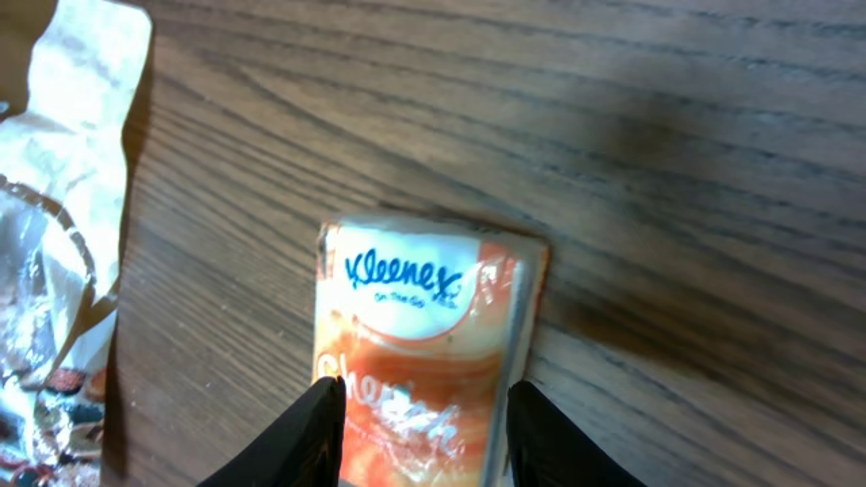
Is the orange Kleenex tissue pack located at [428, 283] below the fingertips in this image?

no

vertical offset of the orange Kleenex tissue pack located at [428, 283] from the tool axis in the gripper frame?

up by 2.4 cm

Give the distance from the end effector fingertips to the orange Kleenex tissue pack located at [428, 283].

2.6 cm

